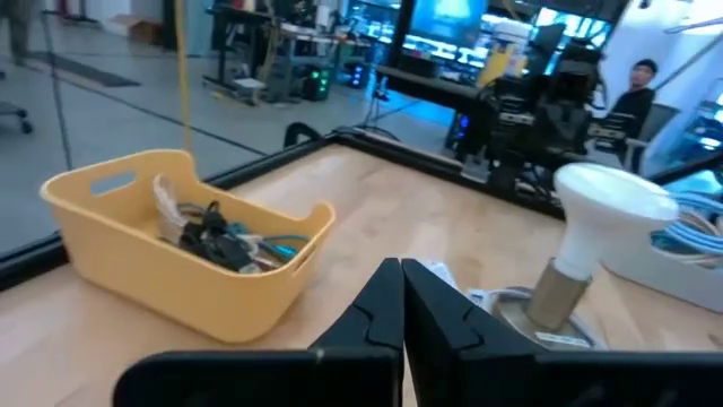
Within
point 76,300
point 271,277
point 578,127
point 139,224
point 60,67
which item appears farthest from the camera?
point 60,67

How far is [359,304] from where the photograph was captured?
7.5 cm

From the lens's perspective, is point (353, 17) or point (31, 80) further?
point (353, 17)

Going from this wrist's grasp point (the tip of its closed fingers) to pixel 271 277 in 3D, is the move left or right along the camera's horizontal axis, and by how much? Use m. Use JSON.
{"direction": "left", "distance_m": 0.075}

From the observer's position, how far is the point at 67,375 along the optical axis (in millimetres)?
237

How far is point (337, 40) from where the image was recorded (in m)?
3.664

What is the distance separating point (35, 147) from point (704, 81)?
465.0 cm

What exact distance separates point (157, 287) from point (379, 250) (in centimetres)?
25.5

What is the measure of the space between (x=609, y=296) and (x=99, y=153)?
2292mm

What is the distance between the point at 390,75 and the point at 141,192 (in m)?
1.050

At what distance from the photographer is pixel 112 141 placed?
208.8cm

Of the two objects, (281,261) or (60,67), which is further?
(60,67)

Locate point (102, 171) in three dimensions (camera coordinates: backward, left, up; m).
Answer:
(-0.314, 0.227, 0.031)

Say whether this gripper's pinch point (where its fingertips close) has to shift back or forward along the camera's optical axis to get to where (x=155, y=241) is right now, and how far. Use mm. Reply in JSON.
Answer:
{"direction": "forward", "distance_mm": 144}

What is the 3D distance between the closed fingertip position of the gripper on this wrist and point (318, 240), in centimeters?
20.8

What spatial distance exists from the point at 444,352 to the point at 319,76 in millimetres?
3961

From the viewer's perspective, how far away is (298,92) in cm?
378.3

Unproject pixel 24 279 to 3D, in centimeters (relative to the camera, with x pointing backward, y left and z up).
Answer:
(-29.3, 27.5, -5.9)

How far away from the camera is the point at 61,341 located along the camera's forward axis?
256 millimetres

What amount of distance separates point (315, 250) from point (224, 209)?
0.430ft

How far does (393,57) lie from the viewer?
1236 millimetres

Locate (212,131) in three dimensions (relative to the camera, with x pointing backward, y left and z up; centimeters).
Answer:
(-256.7, 106.5, 53.0)

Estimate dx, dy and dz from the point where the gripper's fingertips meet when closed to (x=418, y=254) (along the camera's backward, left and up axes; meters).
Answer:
(-0.361, -0.059, -0.042)

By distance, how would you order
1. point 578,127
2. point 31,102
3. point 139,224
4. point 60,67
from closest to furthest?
point 139,224
point 578,127
point 31,102
point 60,67

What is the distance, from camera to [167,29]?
403.4 centimetres

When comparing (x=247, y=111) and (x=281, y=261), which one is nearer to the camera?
(x=281, y=261)

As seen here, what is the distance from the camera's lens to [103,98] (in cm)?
268.3
